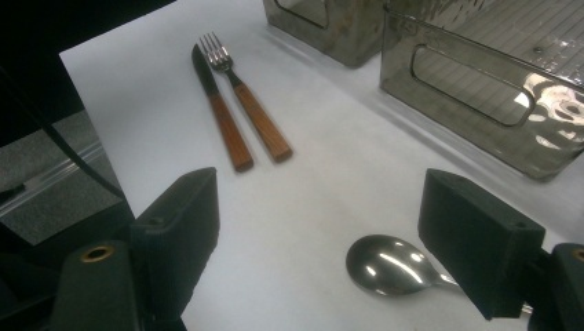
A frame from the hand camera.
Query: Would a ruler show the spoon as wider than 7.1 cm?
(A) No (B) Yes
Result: A
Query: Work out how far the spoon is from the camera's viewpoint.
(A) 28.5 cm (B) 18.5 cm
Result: B
